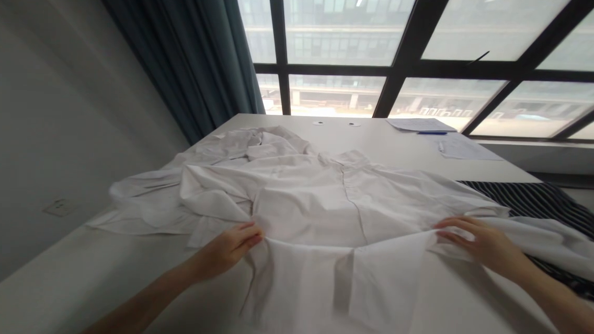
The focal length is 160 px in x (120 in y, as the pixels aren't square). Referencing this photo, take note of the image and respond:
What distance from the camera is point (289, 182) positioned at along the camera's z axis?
16.54 inches

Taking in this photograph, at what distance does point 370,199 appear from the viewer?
16.00 inches

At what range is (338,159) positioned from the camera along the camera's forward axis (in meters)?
0.570

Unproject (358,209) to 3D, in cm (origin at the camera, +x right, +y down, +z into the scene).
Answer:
(13.0, 11.8, 32.8)

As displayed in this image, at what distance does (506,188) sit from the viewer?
40.5 centimetres

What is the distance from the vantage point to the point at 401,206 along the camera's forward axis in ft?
1.260

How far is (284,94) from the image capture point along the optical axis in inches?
52.56

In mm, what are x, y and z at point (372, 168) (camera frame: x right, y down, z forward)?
(250, 7, 522)

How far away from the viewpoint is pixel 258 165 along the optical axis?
0.467 meters

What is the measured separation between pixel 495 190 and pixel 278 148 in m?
0.644

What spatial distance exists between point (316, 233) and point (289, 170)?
22.3 cm

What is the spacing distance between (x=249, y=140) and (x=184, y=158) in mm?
232

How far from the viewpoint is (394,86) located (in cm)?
117.4

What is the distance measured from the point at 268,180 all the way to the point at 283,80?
1.225 metres

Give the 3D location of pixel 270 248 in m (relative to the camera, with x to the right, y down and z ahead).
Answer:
(-0.042, 0.174, 0.256)

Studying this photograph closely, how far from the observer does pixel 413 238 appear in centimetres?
25.7

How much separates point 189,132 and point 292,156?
1.306 meters

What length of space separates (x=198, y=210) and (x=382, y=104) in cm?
149.9
